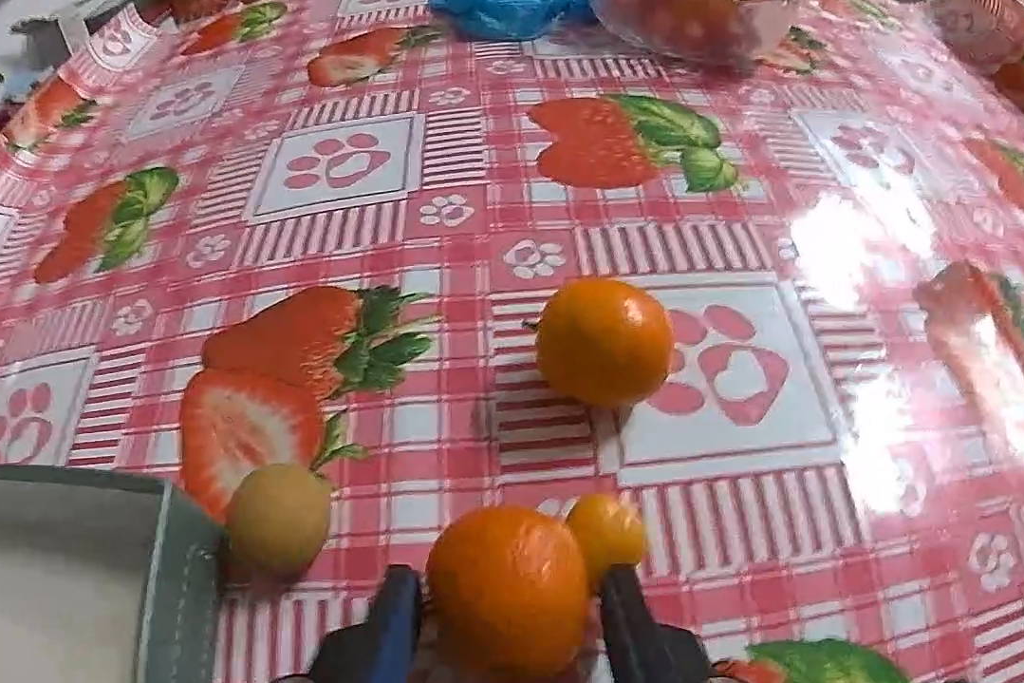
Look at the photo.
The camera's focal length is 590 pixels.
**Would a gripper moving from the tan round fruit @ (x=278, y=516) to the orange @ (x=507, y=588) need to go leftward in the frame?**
no

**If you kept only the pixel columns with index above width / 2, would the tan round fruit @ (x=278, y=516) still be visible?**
no

